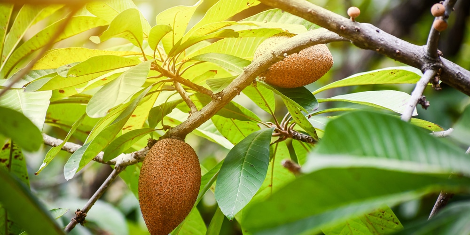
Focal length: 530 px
Going straight from the mamey fruit at pixel (295, 64) to the green leaf at pixel (378, 77) covers 6 inches.
The depth of the green leaf at pixel (378, 77) is 35 inches.
Measured from the camera, the twig at pixel (252, 75) is 31 inches away.
The camera is separated from the mamey fruit at pixel (295, 64) by 32 inches.
From the viewpoint of this photo, the small branch at pixel (99, 156) is 38 inches away.
